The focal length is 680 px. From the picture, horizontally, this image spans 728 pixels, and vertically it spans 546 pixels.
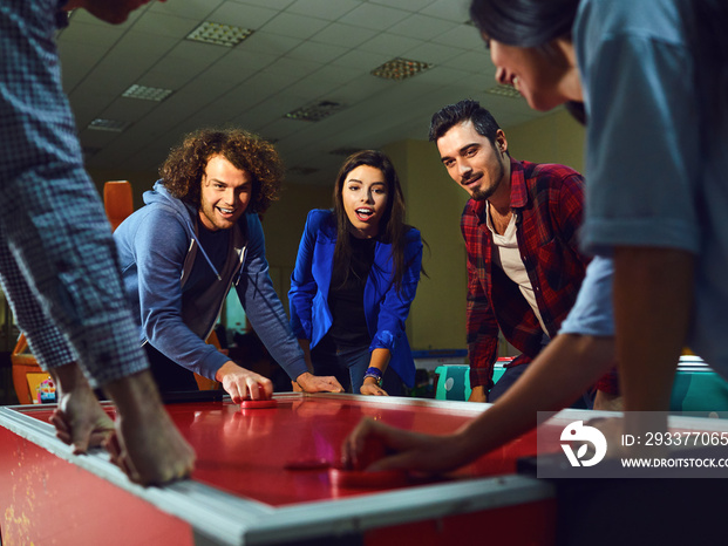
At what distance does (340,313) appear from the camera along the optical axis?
2.81 m

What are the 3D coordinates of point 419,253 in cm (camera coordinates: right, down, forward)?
(23, -8, 291)

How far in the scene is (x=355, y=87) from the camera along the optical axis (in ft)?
25.5

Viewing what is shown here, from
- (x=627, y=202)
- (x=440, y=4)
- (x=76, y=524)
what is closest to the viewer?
(x=627, y=202)

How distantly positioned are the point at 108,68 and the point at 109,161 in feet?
12.4

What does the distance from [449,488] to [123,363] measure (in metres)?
0.39

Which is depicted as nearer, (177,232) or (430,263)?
(177,232)

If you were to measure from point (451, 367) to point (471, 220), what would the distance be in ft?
4.40

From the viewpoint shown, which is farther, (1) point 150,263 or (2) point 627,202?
(1) point 150,263

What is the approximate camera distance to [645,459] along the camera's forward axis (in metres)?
0.72

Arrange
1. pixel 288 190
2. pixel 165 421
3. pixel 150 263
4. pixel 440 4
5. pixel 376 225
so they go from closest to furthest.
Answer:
pixel 165 421
pixel 150 263
pixel 376 225
pixel 440 4
pixel 288 190

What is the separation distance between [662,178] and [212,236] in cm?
183

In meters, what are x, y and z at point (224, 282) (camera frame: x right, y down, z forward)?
(-0.48, 0.03, 2.35)

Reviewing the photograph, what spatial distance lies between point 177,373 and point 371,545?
6.10 feet

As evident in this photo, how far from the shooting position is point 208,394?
198 centimetres

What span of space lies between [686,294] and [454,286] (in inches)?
369

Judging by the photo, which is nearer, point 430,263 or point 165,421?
point 165,421

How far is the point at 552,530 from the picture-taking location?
0.69m

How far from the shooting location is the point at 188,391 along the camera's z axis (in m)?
1.98

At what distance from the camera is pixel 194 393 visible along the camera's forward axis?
77.3 inches

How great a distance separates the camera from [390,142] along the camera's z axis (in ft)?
32.8

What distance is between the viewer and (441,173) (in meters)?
9.90

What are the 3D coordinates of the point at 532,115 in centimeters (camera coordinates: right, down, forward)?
(214, -200, 871)
